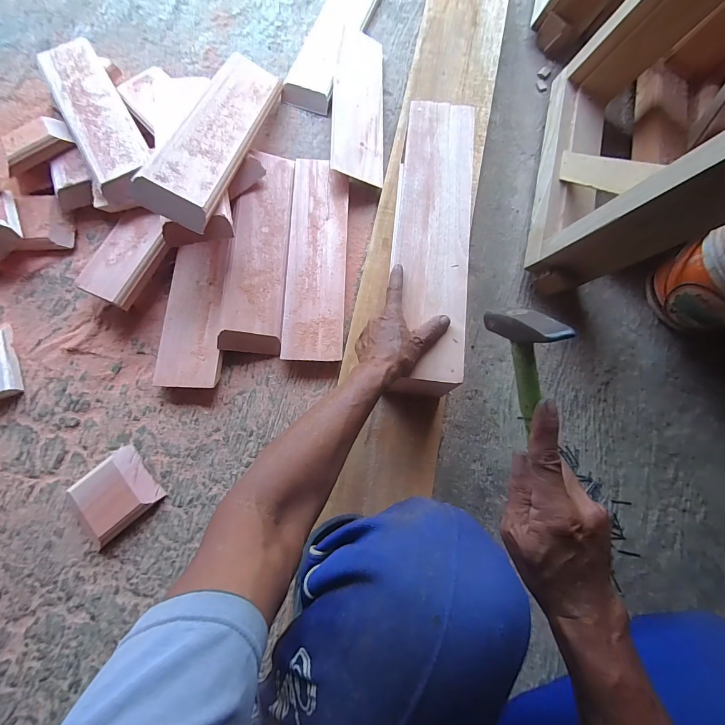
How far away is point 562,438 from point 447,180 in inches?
19.40

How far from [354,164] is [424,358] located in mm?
452

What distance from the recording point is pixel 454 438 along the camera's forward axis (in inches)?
25.76

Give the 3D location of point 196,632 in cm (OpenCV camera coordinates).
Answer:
(-9.3, 15.1, 20.2)

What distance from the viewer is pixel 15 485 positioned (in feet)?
2.03

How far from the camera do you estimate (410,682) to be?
0.19 metres

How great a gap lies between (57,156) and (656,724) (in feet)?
3.67

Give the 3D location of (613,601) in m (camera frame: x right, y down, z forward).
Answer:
(0.191, 0.182, 0.276)

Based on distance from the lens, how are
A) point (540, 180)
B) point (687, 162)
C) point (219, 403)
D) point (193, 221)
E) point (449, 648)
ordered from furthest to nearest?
1. point (540, 180)
2. point (219, 403)
3. point (193, 221)
4. point (687, 162)
5. point (449, 648)

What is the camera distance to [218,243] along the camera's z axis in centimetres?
69.1

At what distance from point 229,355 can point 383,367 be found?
35.3 centimetres

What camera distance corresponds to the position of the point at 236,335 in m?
0.64

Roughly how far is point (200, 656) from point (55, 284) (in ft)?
2.58

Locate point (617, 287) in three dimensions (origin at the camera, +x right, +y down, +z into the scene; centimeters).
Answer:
(50.7, -14.8, 71.8)

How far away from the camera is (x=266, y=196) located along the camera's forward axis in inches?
27.78

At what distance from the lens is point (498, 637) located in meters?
0.20

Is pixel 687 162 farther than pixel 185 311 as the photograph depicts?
No

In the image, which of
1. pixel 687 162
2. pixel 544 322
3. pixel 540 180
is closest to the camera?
pixel 544 322

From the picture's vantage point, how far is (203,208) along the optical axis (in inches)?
21.79

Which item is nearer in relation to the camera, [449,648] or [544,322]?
[449,648]

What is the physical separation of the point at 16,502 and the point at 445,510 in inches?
29.50

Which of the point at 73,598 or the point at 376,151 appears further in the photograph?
the point at 376,151

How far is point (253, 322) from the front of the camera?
644 millimetres
